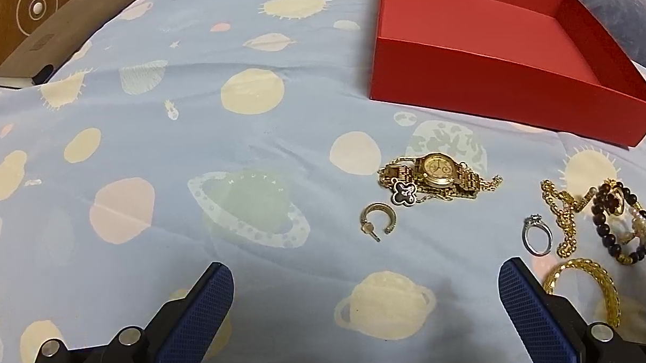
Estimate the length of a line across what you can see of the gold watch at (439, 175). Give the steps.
Real size ≈ 2.6 cm
Edges: (437, 153), (442, 199)
Size in pixels = √((442 - 437)² + (199 - 153)²) = 46 px
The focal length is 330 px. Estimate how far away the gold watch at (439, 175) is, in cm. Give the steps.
Distance from the camera = focal length × real size / size in pixels = 330 × 2.6 / 46 = 18.7 cm
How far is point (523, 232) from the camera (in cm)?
17.2
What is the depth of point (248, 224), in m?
0.158
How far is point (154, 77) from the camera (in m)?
0.214
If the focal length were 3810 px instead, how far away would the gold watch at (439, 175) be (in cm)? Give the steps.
Distance from the camera = focal length × real size / size in pixels = 3810 × 2.6 / 46 = 215.3 cm
